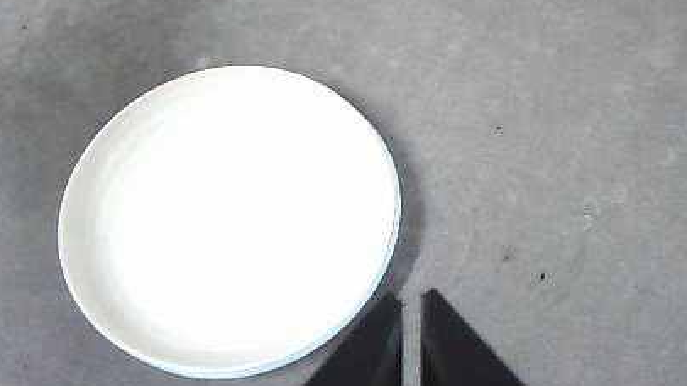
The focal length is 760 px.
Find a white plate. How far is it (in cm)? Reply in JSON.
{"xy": [230, 212], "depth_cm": 49.3}
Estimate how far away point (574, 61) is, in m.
0.541
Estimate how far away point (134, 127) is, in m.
0.522
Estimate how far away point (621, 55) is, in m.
0.541
